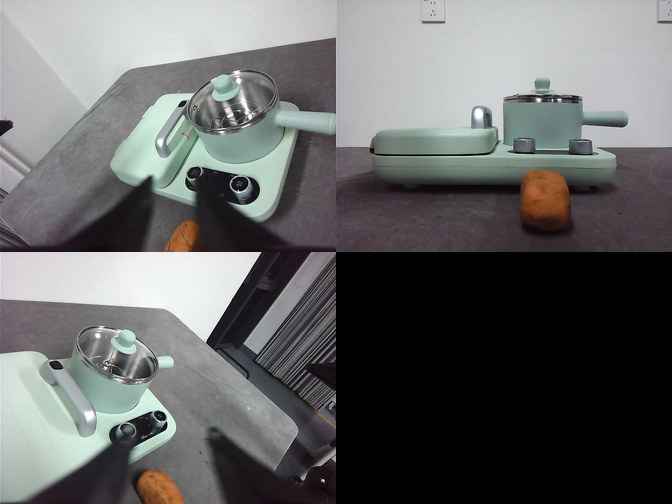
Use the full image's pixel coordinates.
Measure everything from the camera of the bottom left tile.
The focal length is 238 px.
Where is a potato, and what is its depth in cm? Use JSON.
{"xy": [159, 488], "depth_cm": 39.4}
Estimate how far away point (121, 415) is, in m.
0.46
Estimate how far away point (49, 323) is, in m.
0.65
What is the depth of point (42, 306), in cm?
69.2
